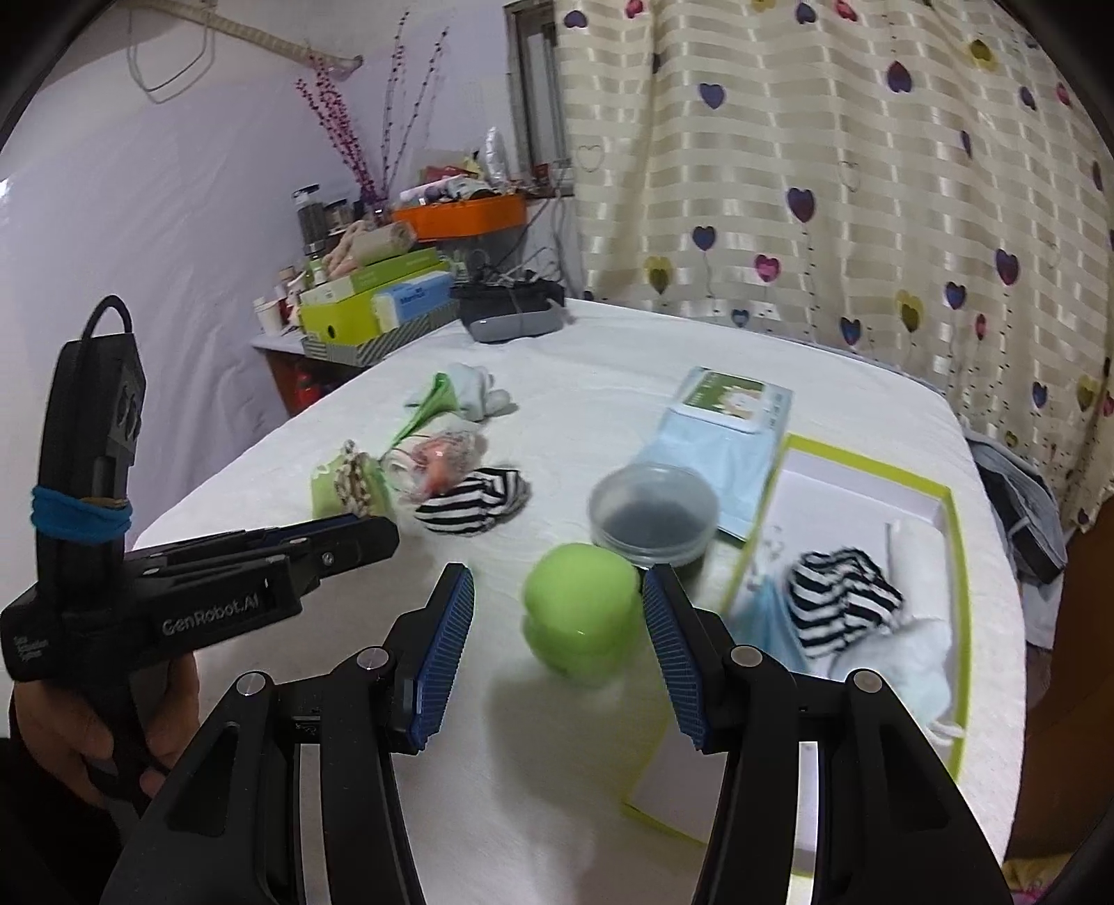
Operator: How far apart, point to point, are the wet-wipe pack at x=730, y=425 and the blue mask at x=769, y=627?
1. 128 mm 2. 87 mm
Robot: 1. 128 mm
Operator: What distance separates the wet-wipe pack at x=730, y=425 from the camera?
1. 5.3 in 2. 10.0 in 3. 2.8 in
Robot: 2. 10.0 in
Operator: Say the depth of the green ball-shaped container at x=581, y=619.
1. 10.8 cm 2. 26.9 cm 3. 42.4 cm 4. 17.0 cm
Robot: 4. 17.0 cm
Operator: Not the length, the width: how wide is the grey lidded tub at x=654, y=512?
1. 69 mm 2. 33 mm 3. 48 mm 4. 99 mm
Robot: 1. 69 mm
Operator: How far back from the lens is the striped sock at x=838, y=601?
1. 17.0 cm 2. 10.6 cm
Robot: 1. 17.0 cm
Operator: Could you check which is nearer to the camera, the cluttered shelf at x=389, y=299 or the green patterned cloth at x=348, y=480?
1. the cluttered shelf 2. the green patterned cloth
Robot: 2. the green patterned cloth
